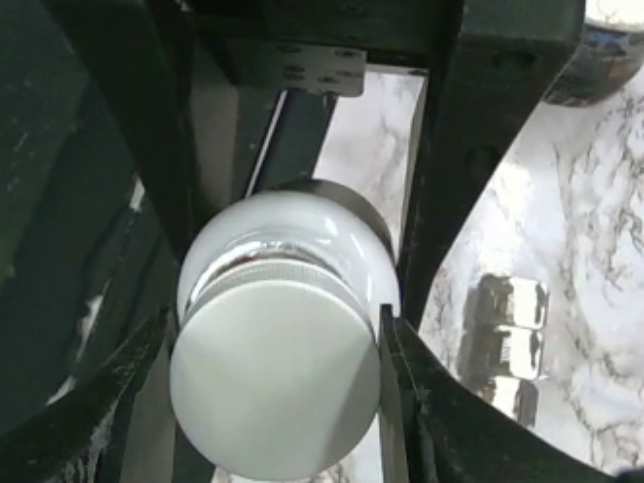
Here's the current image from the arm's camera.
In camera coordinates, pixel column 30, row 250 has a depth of 47.0 cm.
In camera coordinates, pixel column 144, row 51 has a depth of 14.7 cm.
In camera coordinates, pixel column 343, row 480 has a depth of 43.5 cm.
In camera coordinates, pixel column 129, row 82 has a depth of 15.8 cm.
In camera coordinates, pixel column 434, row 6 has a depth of 15.0 cm.
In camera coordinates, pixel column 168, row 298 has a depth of 46.2 cm.
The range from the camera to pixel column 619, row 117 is 49.3 cm.
